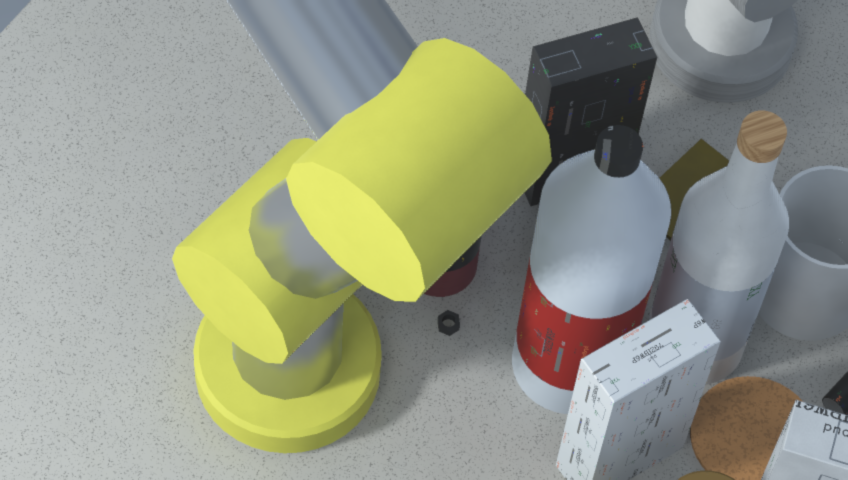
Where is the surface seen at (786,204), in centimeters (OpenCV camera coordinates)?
(27.3, -2.7, 172.3)

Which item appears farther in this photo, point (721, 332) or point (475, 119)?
point (721, 332)

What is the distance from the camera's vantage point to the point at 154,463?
66.11 inches

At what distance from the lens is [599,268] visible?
4.983ft

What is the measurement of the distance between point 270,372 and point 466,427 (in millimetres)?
163

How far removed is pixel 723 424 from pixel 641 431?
12.3 cm

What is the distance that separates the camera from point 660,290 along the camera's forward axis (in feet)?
5.494

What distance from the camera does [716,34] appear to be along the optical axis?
71.65 inches

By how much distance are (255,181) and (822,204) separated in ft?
1.512

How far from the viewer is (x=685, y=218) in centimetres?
158.1

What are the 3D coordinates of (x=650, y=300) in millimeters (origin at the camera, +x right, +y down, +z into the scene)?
(175, 47, 1766)

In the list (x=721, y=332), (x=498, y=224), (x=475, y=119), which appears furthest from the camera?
(x=498, y=224)

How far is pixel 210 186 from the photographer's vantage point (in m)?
1.798

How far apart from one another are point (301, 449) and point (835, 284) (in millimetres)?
409

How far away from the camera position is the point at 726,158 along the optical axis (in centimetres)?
182.8

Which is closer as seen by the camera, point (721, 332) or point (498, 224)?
point (721, 332)

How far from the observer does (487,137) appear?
4.262 feet
